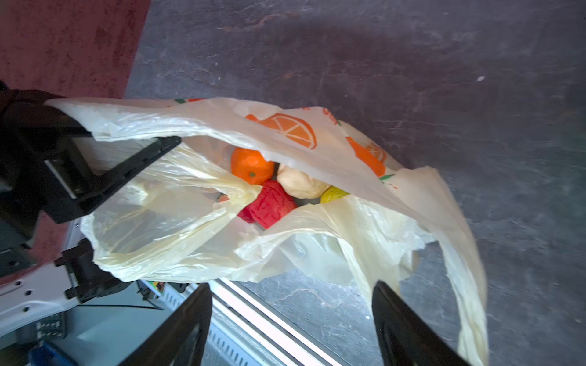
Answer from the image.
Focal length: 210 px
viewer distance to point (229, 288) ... 387 millimetres
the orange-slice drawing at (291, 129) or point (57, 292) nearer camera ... The orange-slice drawing at (291, 129)
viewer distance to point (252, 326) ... 369 millimetres
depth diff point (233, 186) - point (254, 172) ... -89 millimetres
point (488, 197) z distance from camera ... 263 millimetres
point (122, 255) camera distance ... 169 millimetres
